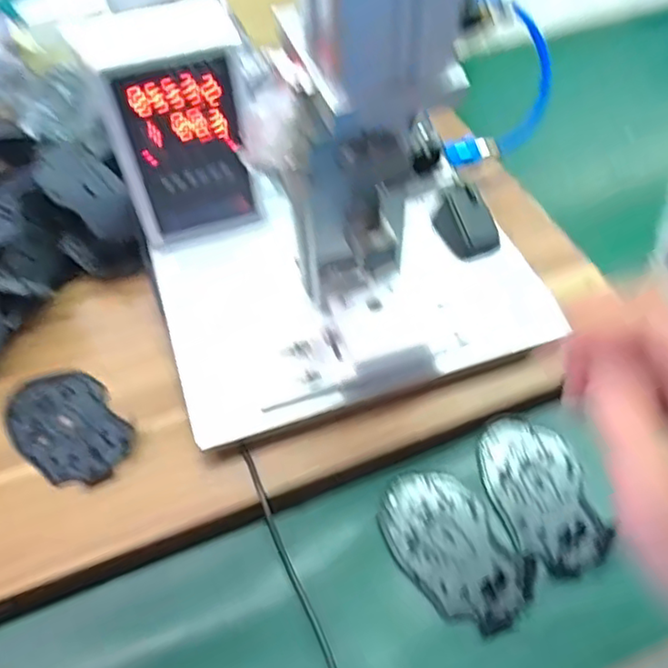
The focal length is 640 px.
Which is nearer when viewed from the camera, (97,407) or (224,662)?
(224,662)

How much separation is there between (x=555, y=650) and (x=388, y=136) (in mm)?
345

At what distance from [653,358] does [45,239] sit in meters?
0.501

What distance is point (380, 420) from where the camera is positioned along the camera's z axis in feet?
1.626

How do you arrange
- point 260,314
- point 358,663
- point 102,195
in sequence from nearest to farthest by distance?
point 358,663
point 260,314
point 102,195

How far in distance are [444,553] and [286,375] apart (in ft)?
0.556

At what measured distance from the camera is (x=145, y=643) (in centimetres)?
43.8

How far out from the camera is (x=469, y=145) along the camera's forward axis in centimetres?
61.3

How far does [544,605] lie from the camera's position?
0.438 m

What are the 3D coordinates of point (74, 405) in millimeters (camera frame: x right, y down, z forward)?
(-204, 57, 509)

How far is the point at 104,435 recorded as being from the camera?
490 millimetres

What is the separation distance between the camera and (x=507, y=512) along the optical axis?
0.470m

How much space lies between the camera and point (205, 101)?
1.599 feet

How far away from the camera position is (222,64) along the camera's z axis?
467mm

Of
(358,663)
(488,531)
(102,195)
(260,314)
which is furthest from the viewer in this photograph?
(102,195)

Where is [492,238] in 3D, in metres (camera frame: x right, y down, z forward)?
(0.138, -0.083, 0.557)

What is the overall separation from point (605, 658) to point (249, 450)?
275 millimetres

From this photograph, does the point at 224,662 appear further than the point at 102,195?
No

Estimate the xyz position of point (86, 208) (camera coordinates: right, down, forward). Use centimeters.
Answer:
(-21.9, -11.1, 56.9)

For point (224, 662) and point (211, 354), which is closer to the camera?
point (224, 662)

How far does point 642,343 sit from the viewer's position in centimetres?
24.1

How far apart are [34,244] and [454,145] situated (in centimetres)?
39.4

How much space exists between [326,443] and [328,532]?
64 mm
